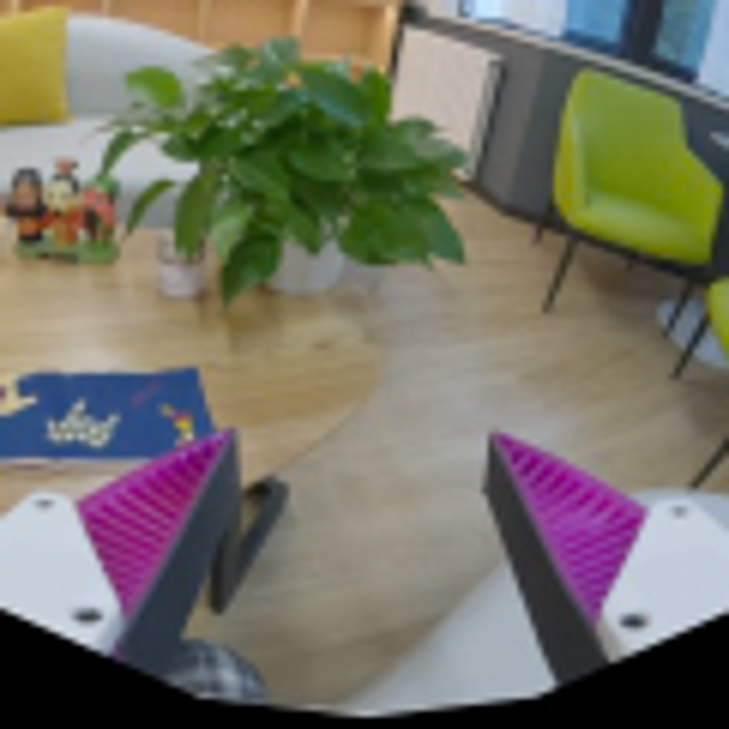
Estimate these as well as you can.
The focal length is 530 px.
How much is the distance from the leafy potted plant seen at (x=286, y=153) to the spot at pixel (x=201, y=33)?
roughly 2.70m
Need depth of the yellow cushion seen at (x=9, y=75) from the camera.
roughly 1.12m
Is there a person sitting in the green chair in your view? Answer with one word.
No
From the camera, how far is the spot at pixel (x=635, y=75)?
roughly 1.81m
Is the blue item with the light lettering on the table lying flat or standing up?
It is lying flat on the table.
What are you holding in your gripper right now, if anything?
Nothing, the gripper is empty
